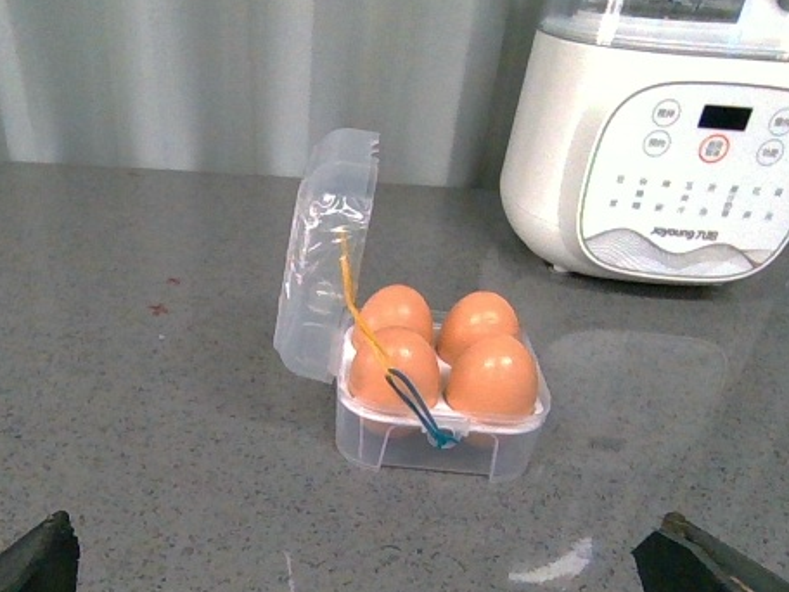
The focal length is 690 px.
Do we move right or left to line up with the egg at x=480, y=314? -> right
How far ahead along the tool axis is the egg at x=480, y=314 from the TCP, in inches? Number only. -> 9.6
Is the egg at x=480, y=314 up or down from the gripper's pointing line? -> down
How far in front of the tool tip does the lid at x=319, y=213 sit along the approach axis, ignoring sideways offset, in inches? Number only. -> 9.4
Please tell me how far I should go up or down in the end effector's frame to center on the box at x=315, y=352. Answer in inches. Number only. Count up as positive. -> -3.1
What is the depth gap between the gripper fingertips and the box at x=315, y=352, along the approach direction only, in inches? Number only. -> 8.6
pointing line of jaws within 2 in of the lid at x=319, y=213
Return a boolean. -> True
